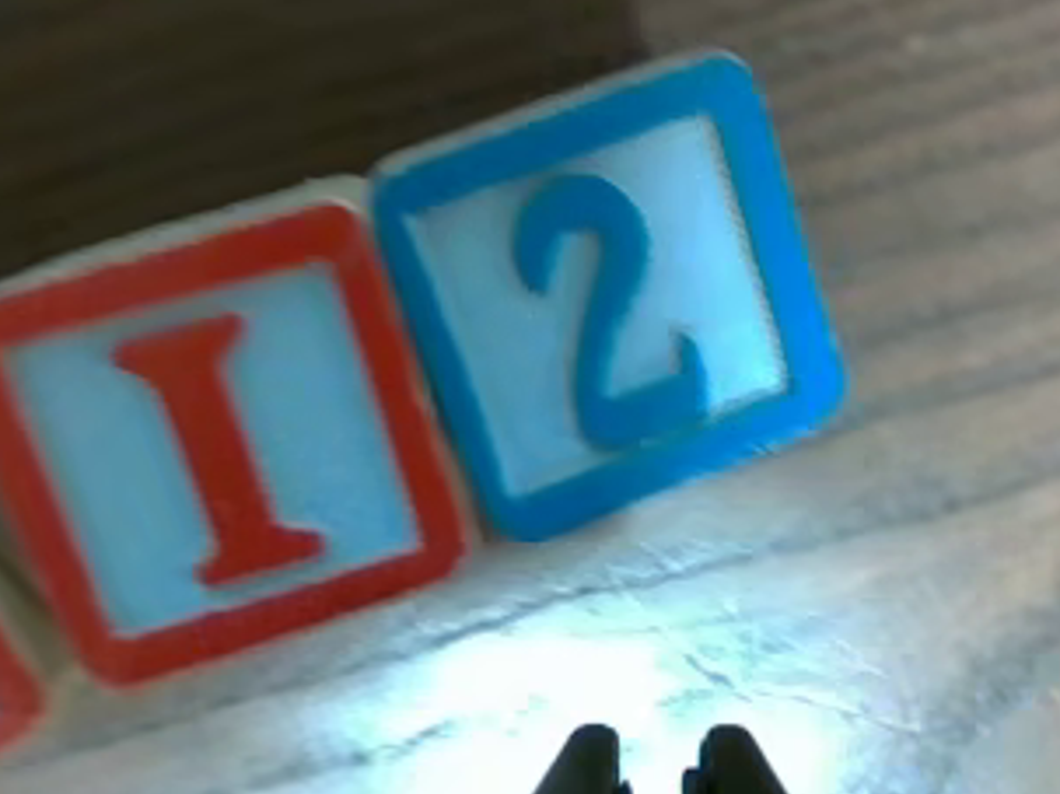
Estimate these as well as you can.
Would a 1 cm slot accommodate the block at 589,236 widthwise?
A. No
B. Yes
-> A. No
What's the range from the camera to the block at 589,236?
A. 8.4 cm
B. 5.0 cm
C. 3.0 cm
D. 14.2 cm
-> A. 8.4 cm
